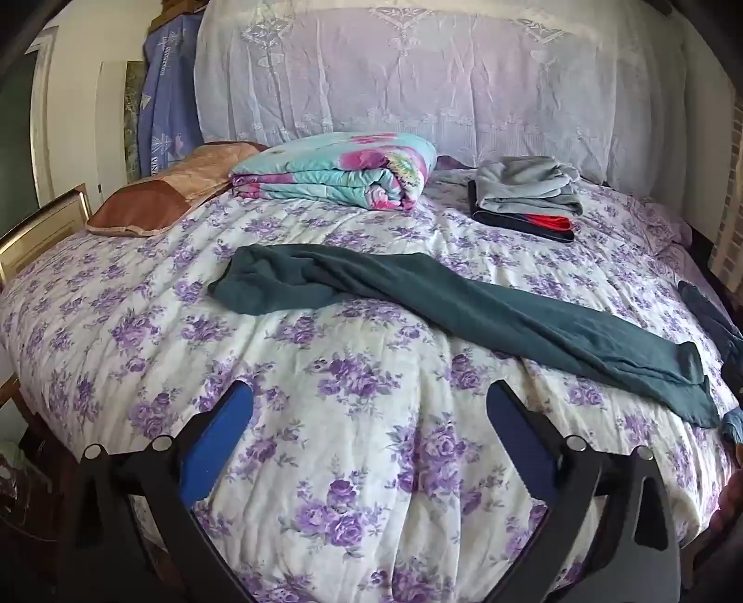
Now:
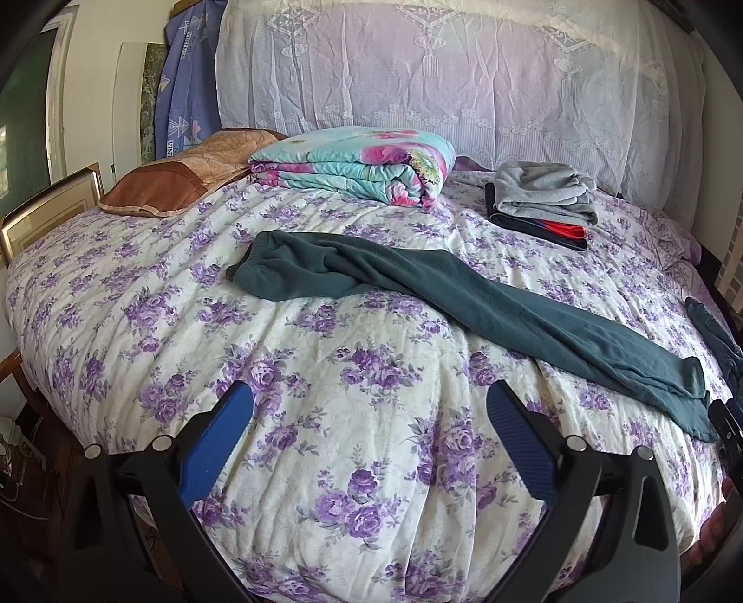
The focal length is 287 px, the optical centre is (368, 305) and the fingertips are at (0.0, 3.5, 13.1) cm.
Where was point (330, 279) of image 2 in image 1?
[308, 291]
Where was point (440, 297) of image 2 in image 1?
[420, 301]
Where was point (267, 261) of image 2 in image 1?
[246, 276]
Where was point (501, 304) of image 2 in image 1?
[483, 304]
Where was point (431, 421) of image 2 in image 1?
[411, 428]
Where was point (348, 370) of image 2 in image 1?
[325, 381]
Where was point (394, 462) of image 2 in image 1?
[373, 471]
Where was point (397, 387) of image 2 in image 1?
[374, 395]
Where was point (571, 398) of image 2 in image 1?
[560, 396]
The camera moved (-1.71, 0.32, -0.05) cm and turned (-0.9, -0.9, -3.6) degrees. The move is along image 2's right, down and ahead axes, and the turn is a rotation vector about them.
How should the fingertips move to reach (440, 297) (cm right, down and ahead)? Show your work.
In image 1: (420, 301)
Lens distortion: too large to triangulate
Estimated depth ~ 28.2 cm
Right of the camera ~ 7.3 cm
Down from the camera ~ -0.8 cm
From the fingertips = (right, down, depth) - fingertips = (7.3, -0.8, 28.2) - (0.0, 3.5, 13.1) = (7.3, -4.3, 15.1) cm
Between the fingers? no
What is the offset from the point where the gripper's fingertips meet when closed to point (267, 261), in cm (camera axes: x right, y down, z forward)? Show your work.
In image 1: (246, 276)
Lens distortion: too large to triangulate
Estimated depth ~ 29.2 cm
Right of the camera ~ -10.9 cm
Down from the camera ~ -4.6 cm
From the fingertips = (right, down, depth) - fingertips = (-10.9, -4.6, 29.2) - (0.0, 3.5, 13.1) = (-10.9, -8.1, 16.1) cm
Between the fingers? no
